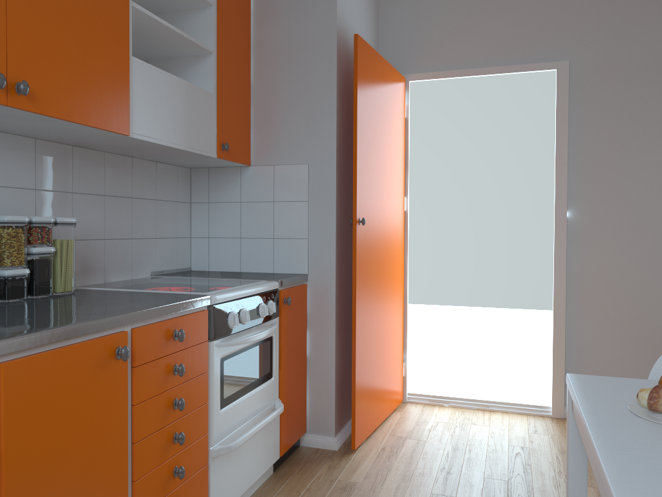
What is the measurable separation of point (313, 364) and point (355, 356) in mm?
227

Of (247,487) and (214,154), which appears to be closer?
(247,487)

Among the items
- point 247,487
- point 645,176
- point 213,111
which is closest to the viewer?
point 247,487

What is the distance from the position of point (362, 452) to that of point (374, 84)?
1.86 metres

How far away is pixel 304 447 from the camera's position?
286 centimetres

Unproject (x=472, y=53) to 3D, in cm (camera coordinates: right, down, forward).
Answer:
(96, -114, 347)

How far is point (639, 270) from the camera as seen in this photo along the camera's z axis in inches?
126

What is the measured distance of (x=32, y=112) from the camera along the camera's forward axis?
5.31 feet

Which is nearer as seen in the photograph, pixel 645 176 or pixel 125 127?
pixel 125 127

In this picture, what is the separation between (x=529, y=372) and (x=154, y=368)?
8227 mm

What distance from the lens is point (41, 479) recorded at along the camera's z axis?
1.25m

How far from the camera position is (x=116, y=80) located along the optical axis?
1941 millimetres

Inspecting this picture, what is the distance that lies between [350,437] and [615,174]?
2.07 m

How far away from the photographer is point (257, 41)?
9.63 ft

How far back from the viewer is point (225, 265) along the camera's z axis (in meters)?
3.01

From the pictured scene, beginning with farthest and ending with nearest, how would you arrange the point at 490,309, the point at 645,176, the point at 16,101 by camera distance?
the point at 490,309 → the point at 645,176 → the point at 16,101

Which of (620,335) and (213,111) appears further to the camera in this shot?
(620,335)

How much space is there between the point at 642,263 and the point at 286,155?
207cm

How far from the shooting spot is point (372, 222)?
2.99 meters

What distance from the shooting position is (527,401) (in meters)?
7.29

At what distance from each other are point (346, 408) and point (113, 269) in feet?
4.60

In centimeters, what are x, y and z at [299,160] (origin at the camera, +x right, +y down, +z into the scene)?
(-7, -41, 287)

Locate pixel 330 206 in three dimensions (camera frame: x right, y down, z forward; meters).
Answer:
(0.08, -0.18, 2.83)
